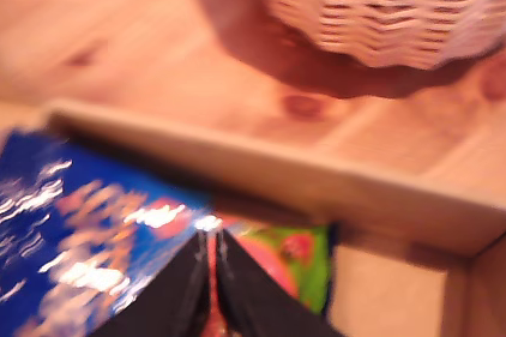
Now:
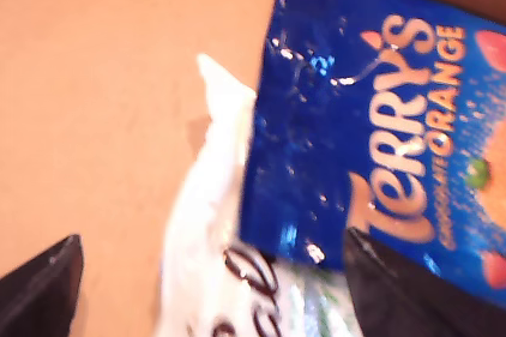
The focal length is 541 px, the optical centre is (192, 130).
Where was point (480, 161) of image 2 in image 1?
hidden
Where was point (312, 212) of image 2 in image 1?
out of view
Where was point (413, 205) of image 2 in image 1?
out of view
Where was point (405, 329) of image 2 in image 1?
on the gripper
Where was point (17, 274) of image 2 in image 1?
on the gripper
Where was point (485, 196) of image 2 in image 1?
out of view
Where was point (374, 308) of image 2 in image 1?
on the gripper
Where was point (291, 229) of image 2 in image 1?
out of view
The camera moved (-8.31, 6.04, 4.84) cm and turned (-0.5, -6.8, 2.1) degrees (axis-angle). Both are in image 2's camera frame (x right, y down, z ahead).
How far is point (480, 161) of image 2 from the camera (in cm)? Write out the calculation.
Same point in image 1: hidden, so can't triangulate
Depth: about 16.8 cm
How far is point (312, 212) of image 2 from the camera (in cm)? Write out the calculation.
Same point in image 1: out of view, so can't triangulate
Depth: about 15.2 cm
